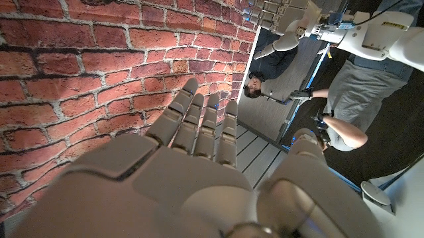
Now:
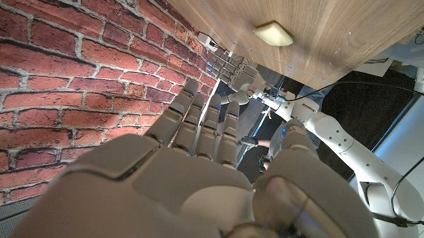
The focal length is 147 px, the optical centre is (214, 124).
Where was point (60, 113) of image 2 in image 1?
[131, 100]
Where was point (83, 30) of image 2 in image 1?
[127, 20]
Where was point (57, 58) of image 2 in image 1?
[117, 54]
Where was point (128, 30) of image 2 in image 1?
[161, 5]
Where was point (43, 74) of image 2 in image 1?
[112, 70]
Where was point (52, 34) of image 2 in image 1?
[108, 33]
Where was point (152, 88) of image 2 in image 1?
[193, 60]
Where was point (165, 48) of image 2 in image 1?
[197, 12]
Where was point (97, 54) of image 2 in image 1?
[142, 40]
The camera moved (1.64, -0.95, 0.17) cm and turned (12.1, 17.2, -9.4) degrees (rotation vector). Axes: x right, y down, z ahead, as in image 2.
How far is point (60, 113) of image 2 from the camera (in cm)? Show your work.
Same point in image 1: (131, 100)
Lens distortion: small
Corrected for the turn = (131, 100) rotated by (-12.1, -17.2, 9.4) degrees = (66, 109)
Disparity in x = 66 - 60 = 6 px, too small to triangulate
Depth by eye ≈ 54.5 cm
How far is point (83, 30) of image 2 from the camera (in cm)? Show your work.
Same point in image 1: (127, 20)
Lens distortion: small, but non-square pixels can throw off triangulation
Depth by eye ≈ 45.9 cm
